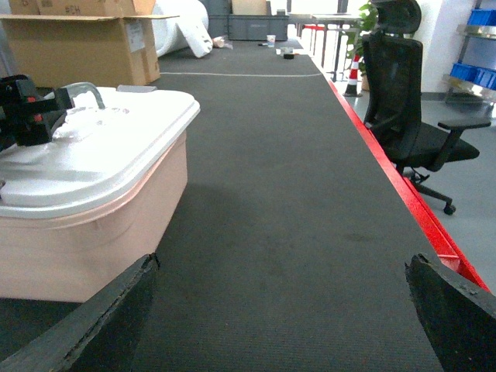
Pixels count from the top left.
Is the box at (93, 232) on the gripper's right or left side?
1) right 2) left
2
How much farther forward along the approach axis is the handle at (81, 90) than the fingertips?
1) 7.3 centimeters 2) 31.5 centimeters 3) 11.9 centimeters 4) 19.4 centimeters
2
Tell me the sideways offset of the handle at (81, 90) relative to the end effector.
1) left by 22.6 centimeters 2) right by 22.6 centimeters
1
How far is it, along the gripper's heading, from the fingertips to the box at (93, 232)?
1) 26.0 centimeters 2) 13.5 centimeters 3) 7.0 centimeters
2
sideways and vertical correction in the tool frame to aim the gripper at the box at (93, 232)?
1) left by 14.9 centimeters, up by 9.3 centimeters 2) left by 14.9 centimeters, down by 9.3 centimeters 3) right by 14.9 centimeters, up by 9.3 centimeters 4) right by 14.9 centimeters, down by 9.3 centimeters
2
